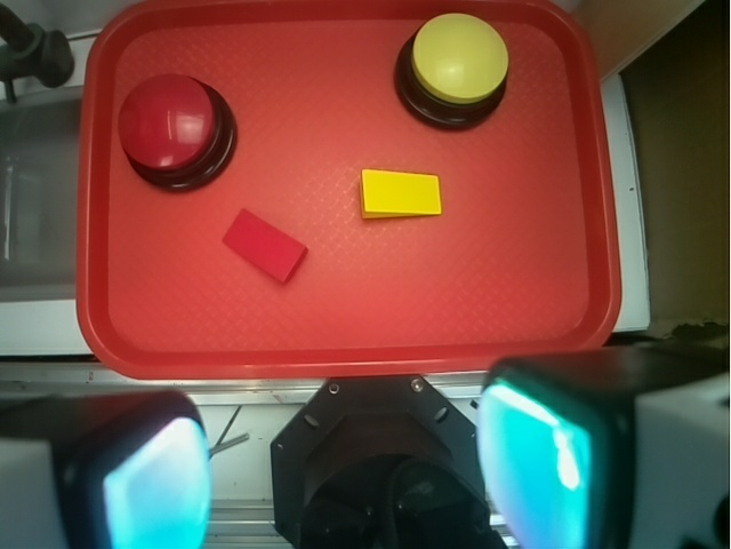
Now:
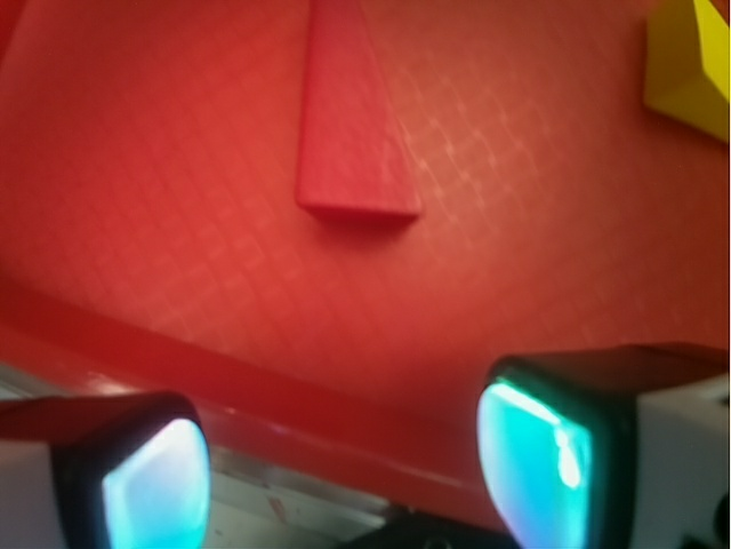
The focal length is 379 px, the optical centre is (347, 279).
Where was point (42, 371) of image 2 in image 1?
[178, 374]
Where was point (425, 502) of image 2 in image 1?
[324, 371]
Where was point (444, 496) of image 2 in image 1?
[329, 367]
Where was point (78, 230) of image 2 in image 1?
[168, 322]
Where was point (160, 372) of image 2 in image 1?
[222, 359]
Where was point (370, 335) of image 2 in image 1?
[293, 325]
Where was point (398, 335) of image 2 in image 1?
[303, 322]
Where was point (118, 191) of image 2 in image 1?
[181, 302]
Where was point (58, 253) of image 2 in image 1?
[162, 333]
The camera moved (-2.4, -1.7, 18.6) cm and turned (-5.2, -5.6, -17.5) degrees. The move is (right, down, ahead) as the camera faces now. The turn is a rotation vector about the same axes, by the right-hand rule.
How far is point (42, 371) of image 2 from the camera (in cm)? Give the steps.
In image 1: (178, 374)
Lens distortion: too large to triangulate
Depth by eye ≈ 9.5 cm
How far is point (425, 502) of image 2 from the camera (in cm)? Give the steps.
In image 1: (324, 371)
Lens distortion: small
Corrected for the turn = (324, 371) rotated by (5.2, 5.6, 17.5) degrees = (340, 330)
Disparity in y = 330 - 502 = -172 px
Pixels from centre = 330 - 279 = 51 px
Depth = (focal length × move down - pixels from centre × move ahead) / disparity = (379 × (-1.7) - 51 × 18.6) / (-172) = (-644.3 - 948.6) / (-172) = -1592.9 / (-172) = 9.3 cm
